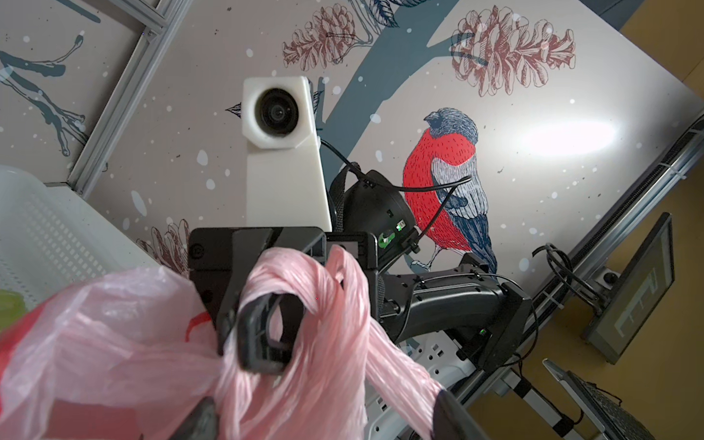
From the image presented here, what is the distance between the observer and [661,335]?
31.61 inches

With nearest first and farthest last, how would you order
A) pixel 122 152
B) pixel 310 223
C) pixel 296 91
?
pixel 296 91
pixel 310 223
pixel 122 152

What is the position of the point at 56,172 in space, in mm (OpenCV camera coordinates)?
(-711, -107, 721)

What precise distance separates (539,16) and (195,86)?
739mm

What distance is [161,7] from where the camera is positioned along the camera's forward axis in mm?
688

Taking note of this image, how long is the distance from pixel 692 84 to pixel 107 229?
4.225 feet

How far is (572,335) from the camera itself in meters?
0.805

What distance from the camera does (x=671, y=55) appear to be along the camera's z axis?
0.791 meters

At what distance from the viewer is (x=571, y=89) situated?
0.706 meters

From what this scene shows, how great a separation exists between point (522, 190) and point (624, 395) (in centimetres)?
51.7

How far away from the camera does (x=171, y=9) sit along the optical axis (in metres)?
0.690

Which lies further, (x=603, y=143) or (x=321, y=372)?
(x=603, y=143)

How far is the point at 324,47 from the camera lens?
2.350 feet

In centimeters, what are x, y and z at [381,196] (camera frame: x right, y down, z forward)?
(2.2, -1.8, 26.3)

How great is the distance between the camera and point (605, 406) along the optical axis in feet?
1.879

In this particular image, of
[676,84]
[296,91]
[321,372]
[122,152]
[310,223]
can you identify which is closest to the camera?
[321,372]

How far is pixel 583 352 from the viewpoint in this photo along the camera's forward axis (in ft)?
2.663

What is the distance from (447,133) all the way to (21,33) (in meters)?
0.812

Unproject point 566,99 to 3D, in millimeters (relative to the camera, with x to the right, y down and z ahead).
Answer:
(427, -228, 709)

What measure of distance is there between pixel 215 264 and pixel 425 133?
64.6 centimetres

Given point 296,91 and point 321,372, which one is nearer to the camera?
point 321,372

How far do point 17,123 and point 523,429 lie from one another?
129.3cm

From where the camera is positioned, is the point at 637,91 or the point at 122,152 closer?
the point at 637,91
